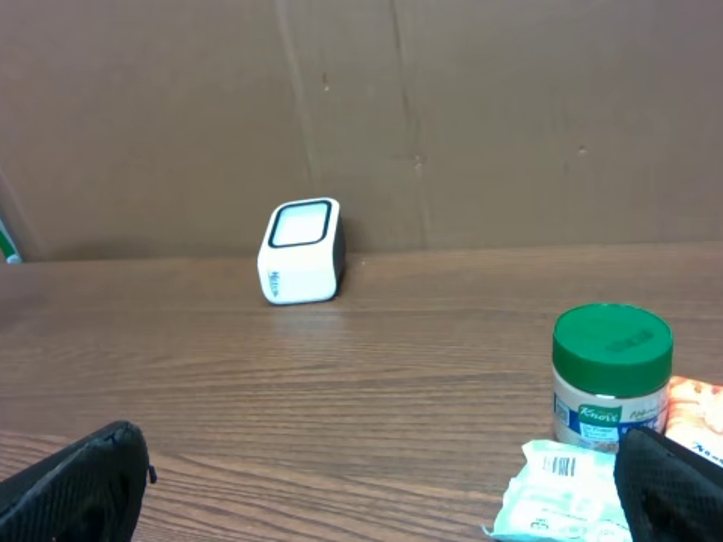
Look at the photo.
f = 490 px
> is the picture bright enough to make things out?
yes, it's evenly lit
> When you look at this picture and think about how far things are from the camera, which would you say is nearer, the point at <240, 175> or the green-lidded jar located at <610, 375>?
The green-lidded jar located at <610, 375>.
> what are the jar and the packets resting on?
a brown wood-grain surface
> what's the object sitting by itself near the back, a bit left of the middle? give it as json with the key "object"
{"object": "small white box-shaped device with a dark-outlined square on top"}
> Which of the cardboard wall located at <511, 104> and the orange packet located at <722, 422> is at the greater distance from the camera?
The cardboard wall.
